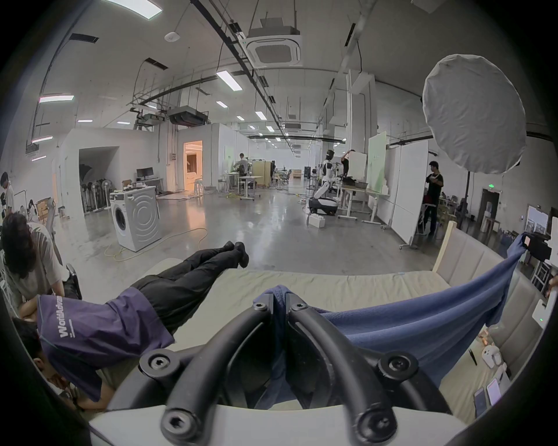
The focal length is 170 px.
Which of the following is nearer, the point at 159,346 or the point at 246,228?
the point at 159,346

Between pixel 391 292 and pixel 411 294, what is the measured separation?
0.135 m

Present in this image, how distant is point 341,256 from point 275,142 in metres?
6.113

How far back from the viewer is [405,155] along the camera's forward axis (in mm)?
2354

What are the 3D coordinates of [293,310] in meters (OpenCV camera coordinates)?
(0.008, 0.049, 0.084)

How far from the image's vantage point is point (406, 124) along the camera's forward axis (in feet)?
15.932

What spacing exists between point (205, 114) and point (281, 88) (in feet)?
11.035

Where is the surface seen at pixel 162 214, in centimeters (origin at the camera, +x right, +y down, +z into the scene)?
(-292.2, -23.4, 350.4)

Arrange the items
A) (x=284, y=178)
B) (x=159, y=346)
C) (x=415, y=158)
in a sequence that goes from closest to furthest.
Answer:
1. (x=159, y=346)
2. (x=415, y=158)
3. (x=284, y=178)

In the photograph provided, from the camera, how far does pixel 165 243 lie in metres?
2.114

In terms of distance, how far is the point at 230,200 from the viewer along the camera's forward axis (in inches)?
197.28

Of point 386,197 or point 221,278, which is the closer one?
point 221,278

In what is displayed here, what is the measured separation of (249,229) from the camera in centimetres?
291.0

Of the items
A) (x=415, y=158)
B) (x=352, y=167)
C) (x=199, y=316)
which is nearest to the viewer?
(x=199, y=316)

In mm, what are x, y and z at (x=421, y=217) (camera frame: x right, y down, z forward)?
(3335, -144, 2958)

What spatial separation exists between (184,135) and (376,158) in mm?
7317

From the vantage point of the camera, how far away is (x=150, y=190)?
1.880m

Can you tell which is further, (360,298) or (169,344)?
(360,298)

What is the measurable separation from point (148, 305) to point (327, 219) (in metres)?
3.495

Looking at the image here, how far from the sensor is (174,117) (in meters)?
4.661

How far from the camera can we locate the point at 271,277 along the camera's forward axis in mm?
895

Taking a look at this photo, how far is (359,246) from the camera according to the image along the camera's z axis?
236.6 centimetres

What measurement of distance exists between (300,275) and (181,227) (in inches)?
108.07
